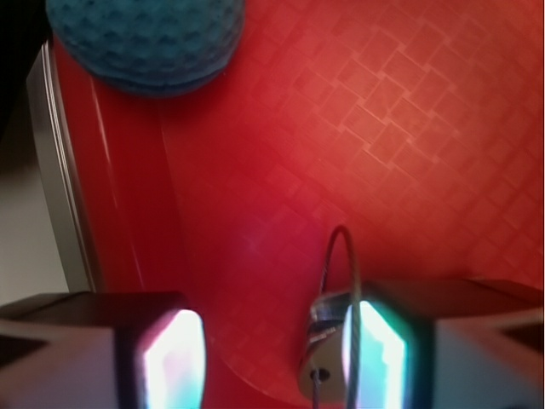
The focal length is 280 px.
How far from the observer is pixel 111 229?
0.232 feet

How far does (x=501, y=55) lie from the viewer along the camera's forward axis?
65mm

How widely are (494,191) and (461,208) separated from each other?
1.0 cm

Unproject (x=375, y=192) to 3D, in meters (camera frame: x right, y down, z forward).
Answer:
(0.032, -0.005, 0.076)

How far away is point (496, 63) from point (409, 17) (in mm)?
26

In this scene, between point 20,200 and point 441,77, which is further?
point 20,200

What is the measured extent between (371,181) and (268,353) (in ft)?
0.204

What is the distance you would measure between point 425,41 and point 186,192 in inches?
2.96

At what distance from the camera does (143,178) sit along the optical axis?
2.94 inches

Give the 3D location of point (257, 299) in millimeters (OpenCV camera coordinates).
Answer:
(0, 28, 86)

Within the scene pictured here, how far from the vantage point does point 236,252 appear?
0.084 metres

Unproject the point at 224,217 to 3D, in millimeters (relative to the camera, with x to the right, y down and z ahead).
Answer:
(-10, 3, 82)

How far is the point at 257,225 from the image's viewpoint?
0.081 metres

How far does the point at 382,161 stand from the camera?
2.90 inches

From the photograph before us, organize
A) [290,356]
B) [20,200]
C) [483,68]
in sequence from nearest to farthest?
[483,68]
[290,356]
[20,200]

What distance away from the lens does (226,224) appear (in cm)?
8.2

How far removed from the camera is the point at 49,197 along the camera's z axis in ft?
0.270

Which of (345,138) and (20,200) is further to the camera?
(20,200)

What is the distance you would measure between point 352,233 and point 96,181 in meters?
0.069

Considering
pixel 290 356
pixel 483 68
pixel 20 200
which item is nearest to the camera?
pixel 483 68

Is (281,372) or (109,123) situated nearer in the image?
(109,123)

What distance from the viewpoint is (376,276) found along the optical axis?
0.264ft

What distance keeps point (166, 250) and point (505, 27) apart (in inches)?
4.33
